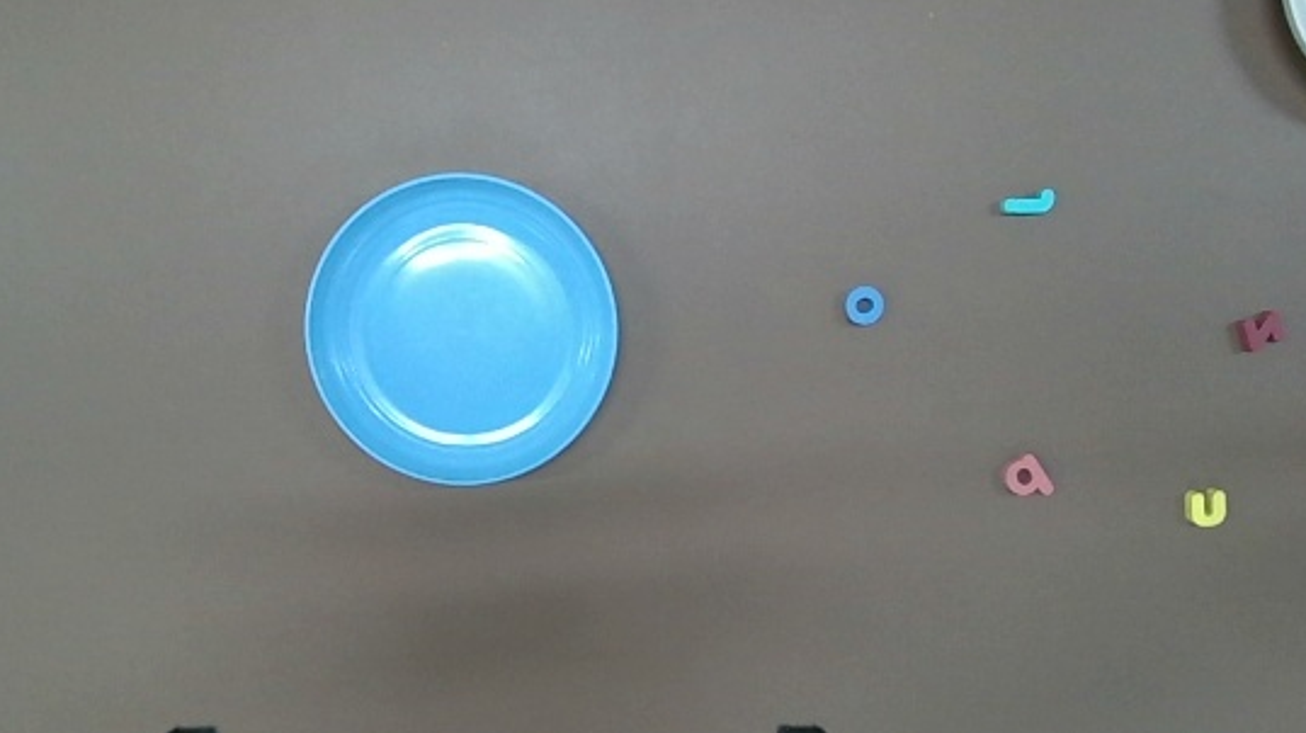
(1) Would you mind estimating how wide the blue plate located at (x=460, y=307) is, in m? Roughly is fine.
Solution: It's about 0.20 meters across.
